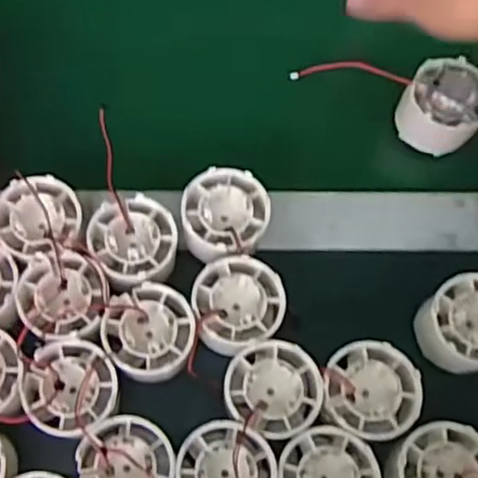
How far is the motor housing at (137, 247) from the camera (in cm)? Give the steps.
Edges: (127, 196), (127, 290)
Physical size ≈ 5.6 cm
Size in the image = 290 − 196 = 94 px
Focal length ≈ 630 px
Depth = focal length × physical size ÷ size in the image = 630 × 5.6 ÷ 94 = 37.5 cm
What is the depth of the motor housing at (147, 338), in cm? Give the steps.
Edges: (147, 281), (147, 383)
Physical size ≈ 5.8 cm
Size in the image = 383 − 281 = 102 px
Depth = focal length × physical size ÷ size in the image = 630 × 5.8 ÷ 102 = 35.8 cm
